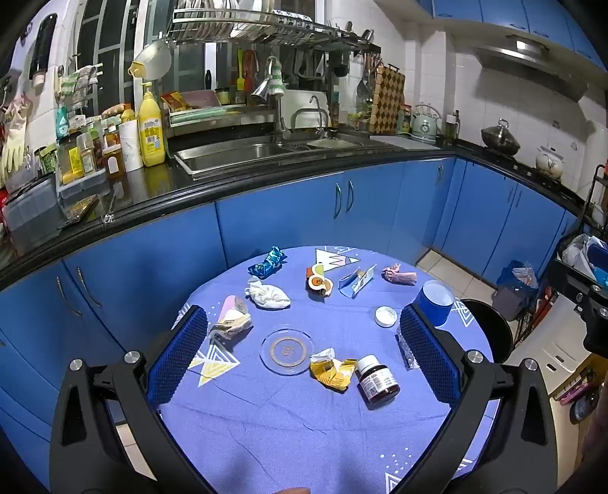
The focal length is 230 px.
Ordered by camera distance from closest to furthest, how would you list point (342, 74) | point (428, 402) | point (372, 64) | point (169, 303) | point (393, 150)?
point (428, 402) → point (169, 303) → point (393, 150) → point (342, 74) → point (372, 64)

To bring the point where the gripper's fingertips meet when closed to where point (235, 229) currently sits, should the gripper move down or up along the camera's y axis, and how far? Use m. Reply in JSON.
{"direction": "up", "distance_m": 0.069}

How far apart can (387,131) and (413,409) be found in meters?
1.440

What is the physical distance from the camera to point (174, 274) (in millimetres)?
468

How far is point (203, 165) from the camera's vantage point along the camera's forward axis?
72.0cm

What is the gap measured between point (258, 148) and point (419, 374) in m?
0.913

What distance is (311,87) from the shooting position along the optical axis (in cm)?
100.5

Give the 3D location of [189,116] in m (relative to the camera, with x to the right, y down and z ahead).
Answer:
(-0.373, -0.419, 0.618)

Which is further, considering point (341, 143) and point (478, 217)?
point (478, 217)

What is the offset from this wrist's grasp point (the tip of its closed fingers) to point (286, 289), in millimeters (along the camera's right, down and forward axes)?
(-32, 52, 317)

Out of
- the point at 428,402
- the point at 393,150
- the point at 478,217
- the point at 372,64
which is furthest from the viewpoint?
the point at 478,217

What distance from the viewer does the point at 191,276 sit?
0.498 m

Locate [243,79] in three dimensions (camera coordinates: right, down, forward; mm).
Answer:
(-236, -657, 742)

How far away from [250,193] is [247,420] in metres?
0.432

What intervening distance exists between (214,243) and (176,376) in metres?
0.456

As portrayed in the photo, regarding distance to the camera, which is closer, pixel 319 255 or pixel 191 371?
pixel 191 371

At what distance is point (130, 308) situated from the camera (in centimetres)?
42.5

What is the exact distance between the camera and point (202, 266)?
0.505 meters

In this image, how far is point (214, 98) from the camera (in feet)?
2.345

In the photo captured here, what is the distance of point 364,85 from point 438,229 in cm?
109.8

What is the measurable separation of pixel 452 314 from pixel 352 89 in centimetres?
129.0

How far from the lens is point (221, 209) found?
0.474 metres

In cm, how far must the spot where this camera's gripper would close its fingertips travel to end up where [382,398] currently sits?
21.1

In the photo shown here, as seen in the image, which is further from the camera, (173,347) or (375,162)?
(375,162)

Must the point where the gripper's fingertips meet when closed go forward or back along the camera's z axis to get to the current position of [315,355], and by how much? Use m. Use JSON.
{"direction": "forward", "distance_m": 0.160}

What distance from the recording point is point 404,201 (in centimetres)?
95.0

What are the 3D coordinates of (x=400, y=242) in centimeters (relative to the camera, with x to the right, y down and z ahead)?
(48.9, -1.1, 111.4)
